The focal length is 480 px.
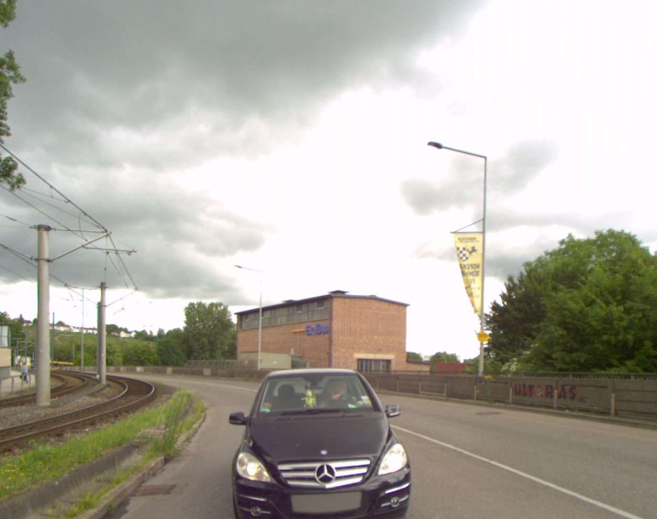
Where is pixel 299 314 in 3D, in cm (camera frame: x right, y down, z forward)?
(-319, 648, 5526)

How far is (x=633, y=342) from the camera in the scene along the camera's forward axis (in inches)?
720

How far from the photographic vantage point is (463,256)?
69.1 ft

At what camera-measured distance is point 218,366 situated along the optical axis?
52942 mm

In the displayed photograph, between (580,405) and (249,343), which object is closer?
(580,405)

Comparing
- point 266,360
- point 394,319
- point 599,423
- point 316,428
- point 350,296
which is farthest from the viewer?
point 394,319

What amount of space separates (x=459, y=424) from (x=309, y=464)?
9.31 metres

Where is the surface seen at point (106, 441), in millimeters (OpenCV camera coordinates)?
(-4157, 3364, 8487)

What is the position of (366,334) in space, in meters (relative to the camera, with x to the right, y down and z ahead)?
(4.22, 8.21, 51.55)

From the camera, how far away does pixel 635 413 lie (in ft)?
34.8

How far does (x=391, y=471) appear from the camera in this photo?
14.1 feet

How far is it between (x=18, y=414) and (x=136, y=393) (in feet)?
39.9

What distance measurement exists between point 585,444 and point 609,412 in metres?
3.17

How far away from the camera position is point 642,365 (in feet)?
60.1

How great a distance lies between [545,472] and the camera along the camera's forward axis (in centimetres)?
661

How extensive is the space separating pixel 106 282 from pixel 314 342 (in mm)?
24406

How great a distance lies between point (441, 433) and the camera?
10914 millimetres

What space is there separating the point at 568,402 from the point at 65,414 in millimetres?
16331

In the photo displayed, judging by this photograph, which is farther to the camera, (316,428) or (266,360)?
(266,360)

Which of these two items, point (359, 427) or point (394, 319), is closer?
point (359, 427)

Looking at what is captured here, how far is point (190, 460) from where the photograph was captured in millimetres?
8513

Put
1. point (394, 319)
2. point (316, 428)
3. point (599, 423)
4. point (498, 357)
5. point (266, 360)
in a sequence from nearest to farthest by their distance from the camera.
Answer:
point (316, 428)
point (599, 423)
point (498, 357)
point (266, 360)
point (394, 319)

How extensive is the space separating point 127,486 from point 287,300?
2363 inches
